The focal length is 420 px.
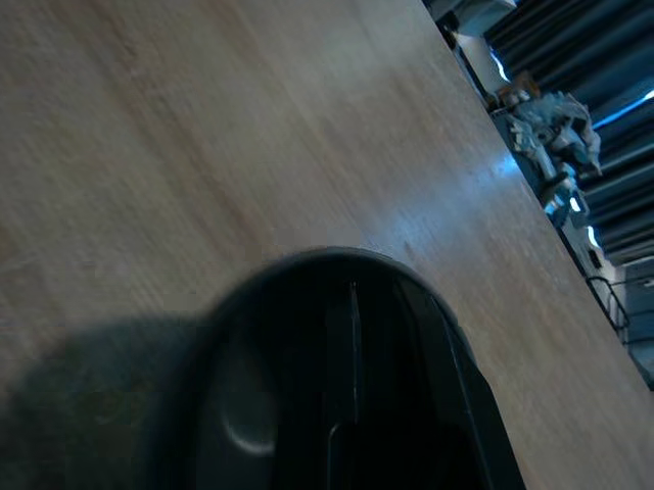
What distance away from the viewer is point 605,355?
49.8 cm

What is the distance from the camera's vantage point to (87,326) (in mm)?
126

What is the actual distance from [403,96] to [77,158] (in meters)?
0.287

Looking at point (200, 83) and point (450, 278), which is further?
point (450, 278)

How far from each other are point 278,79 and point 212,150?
0.082 m

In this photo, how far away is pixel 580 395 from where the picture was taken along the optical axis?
0.387m

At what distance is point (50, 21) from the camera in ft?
0.518

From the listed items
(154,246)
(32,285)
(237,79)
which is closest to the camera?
(32,285)

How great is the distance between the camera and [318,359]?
0.235ft

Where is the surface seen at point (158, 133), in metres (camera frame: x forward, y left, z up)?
(0.171, 0.069, 0.044)

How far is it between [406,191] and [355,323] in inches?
9.09

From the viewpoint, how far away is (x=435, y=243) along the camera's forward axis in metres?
0.300

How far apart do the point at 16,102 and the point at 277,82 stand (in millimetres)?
136

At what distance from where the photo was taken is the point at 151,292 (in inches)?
5.66

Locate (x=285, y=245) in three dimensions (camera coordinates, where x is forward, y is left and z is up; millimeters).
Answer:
(196, 19, -3)

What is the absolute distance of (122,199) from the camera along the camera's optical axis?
0.149m

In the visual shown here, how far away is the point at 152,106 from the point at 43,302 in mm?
93

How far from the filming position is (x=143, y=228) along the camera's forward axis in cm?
15.1

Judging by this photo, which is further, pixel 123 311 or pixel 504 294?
pixel 504 294

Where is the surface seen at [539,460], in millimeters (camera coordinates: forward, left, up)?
(284, -147, -152)

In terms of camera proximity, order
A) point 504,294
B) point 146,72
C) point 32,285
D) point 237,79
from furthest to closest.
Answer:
point 504,294 → point 237,79 → point 146,72 → point 32,285

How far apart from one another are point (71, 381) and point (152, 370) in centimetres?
2.3

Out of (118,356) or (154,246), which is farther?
(154,246)
